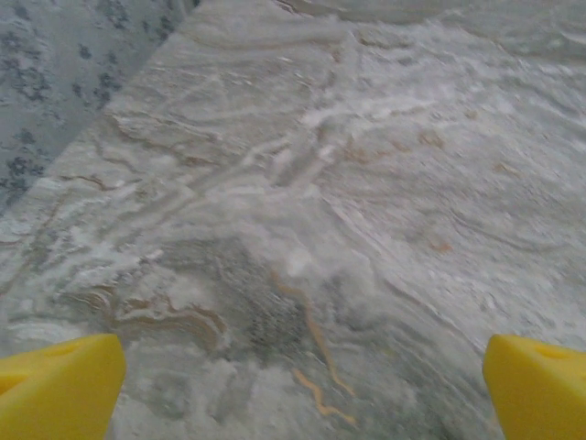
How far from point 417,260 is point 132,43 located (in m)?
0.35

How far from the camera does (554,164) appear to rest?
7.38 inches

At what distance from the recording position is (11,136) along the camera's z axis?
0.857 ft

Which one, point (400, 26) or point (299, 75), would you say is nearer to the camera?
point (299, 75)

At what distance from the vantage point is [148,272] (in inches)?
6.91

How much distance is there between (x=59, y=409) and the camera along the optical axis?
0.07 m

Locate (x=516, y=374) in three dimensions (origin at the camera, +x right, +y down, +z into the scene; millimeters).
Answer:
(50, 35, 82)

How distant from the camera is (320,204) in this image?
189 millimetres

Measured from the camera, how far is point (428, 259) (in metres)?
0.16

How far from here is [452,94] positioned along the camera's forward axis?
23.2 centimetres

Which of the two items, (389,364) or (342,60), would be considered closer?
(389,364)

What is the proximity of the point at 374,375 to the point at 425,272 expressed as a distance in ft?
0.17

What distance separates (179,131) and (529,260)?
0.705 feet

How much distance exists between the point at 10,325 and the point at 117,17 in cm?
29.8

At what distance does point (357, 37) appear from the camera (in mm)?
292

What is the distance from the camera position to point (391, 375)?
13.5 cm

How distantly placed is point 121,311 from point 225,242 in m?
0.06

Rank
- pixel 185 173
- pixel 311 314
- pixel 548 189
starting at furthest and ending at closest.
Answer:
pixel 185 173 > pixel 548 189 > pixel 311 314

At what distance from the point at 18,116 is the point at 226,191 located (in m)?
0.19

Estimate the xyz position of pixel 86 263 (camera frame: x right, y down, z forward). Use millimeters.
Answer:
(-108, 22, 183)

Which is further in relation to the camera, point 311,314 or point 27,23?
point 27,23

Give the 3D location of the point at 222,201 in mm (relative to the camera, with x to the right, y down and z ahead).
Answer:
(-41, -11, 198)

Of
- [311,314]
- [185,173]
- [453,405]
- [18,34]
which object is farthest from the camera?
[18,34]
